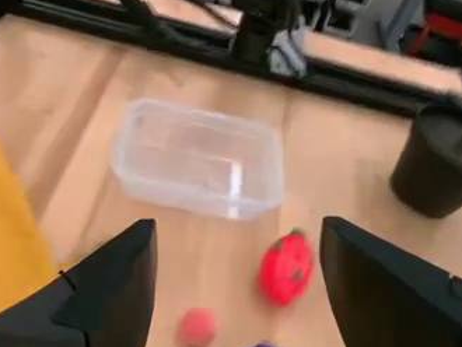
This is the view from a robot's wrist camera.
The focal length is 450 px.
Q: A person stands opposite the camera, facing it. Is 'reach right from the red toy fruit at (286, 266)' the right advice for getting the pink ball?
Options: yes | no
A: yes
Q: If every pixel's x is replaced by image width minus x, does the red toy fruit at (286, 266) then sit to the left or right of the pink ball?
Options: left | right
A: left
